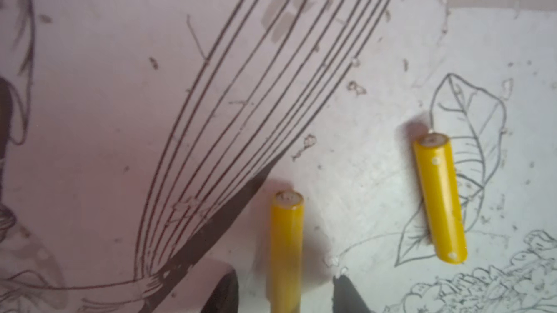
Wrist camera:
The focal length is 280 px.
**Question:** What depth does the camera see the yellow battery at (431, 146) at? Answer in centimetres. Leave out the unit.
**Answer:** 8.5

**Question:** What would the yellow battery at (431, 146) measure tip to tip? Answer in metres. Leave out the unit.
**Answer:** 0.044

